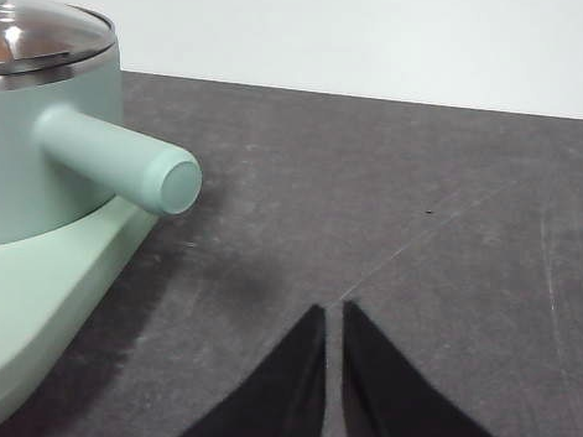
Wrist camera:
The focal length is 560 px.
please estimate depth for the spot at <525, 211>
Tell me briefly.
Answer: Estimated at 0.479 m.
From the spot at <525, 211>, how far is the spot at <484, 225>? Tell me briefly.
Answer: Roughly 0.054 m.
For this image, determine the depth of the spot at <251, 386>. Tell me briefly.
Answer: Roughly 0.088 m from the viewpoint.
What's the z-distance of the spot at <484, 225> from the camera? Answer in a sentence.
Answer: I'd estimate 0.454 m.
The spot at <582, 140> and the spot at <204, 360>: which of them is farther from the lens? Tell me briefly.
Answer: Probably the spot at <582, 140>.
how far apart the spot at <352, 316> and the spot at <423, 287>
Tell me briefly.
Answer: Just about 0.277 m.
Which is nearer to us in this shot, the spot at <352, 316> or the spot at <423, 287>? Tell me briefly.
Answer: Should be the spot at <352, 316>.
What's the 3D distance the spot at <582, 140> to the spot at <204, 360>? Tell me briefly.
Answer: approx 0.539 m
